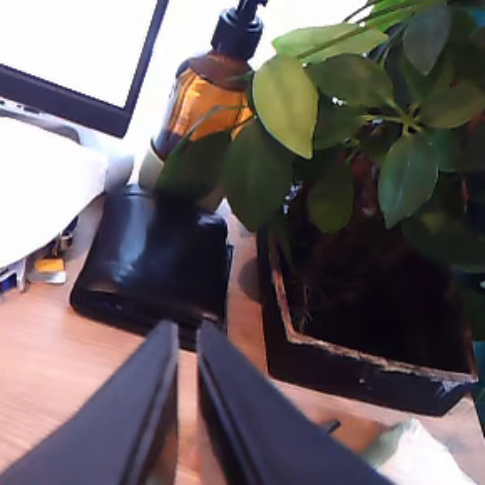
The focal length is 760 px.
What's the actual width across the black wallet? Report lengths in m. -> My estimate is 0.088 meters.
dist the black wallet at [158, 263] to the plant pot at [428, 385]? Report lengths in m. -> 0.175 meters or so.
